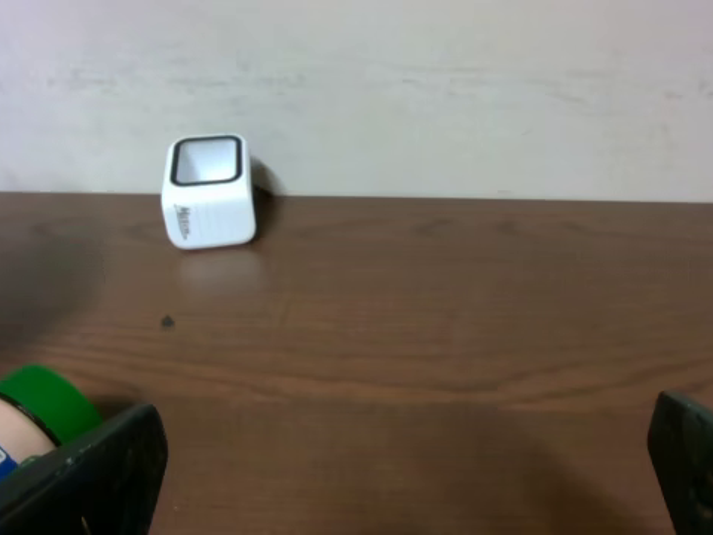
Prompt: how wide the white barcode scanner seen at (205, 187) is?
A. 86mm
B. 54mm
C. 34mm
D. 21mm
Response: A.

